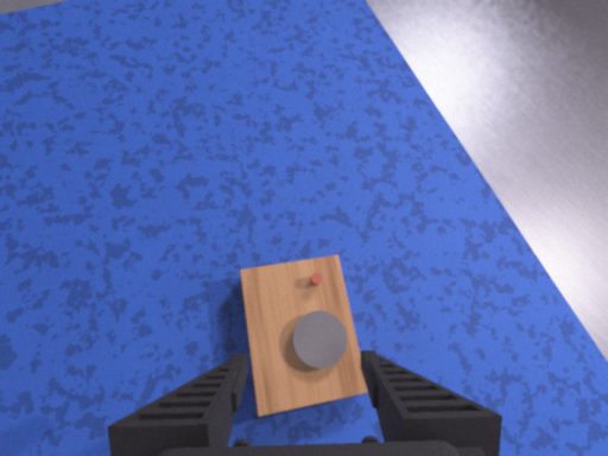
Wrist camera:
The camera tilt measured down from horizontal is 69°.
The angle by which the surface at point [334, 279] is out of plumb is 90°.
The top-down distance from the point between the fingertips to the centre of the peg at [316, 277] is 5.3 cm.
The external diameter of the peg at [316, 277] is 0.7 cm.
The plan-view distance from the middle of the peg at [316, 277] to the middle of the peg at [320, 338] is 3.8 cm.
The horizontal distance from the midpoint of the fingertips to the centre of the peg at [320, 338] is 2.1 cm.
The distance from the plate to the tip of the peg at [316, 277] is 0.9 cm.
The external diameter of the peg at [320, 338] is 3.5 cm.
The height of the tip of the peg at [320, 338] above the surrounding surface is 0.7 cm.
